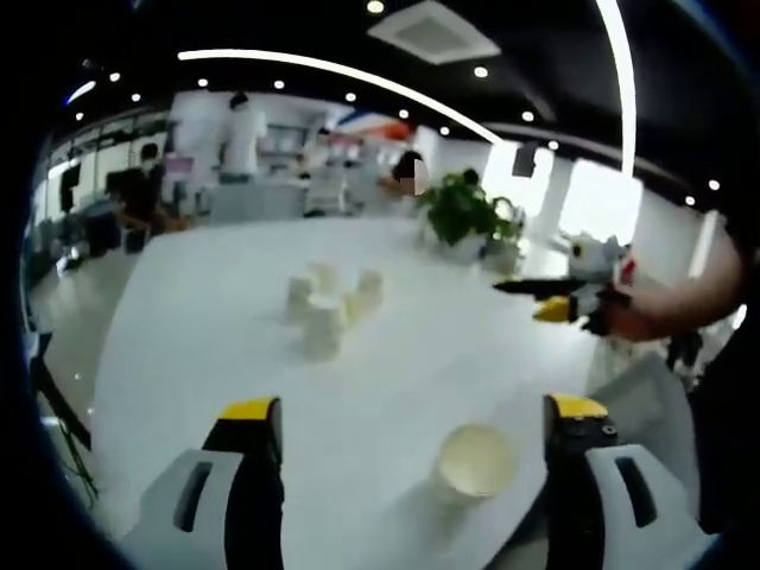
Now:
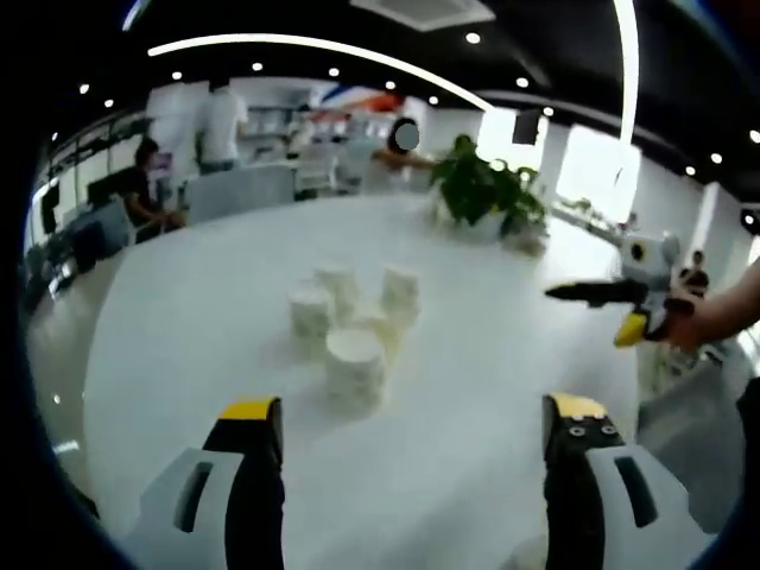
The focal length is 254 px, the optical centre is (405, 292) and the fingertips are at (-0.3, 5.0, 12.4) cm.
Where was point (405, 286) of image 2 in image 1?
[375, 279]
